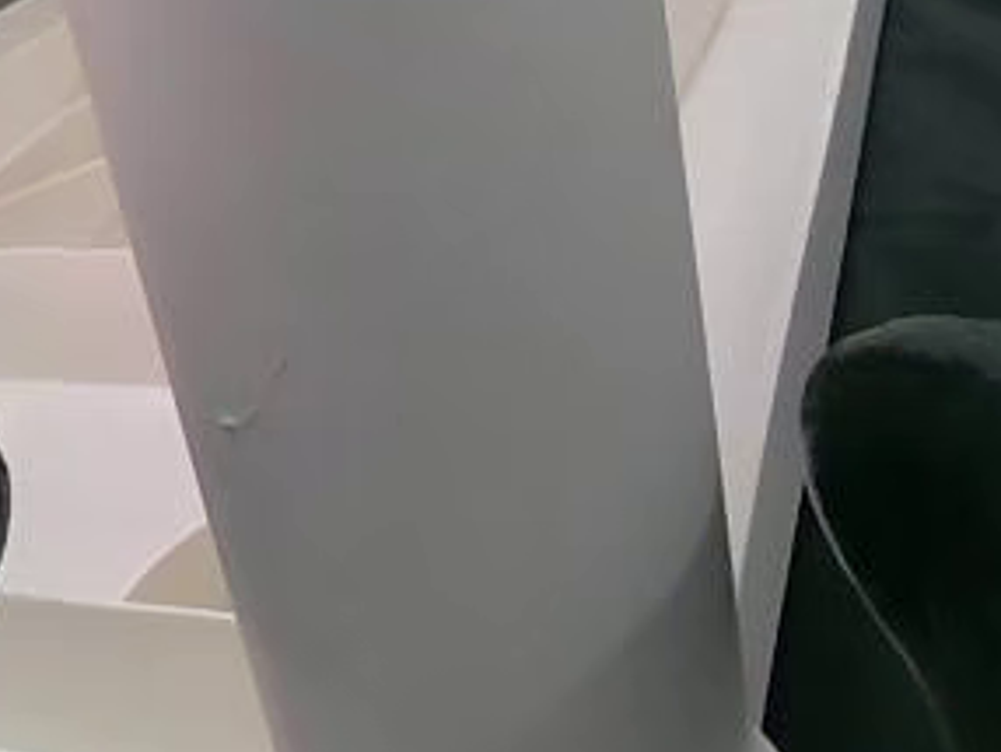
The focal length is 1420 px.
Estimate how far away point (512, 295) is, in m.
0.08
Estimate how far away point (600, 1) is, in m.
0.08
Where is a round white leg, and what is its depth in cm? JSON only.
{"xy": [362, 176], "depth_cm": 7.7}
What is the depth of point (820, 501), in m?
0.10
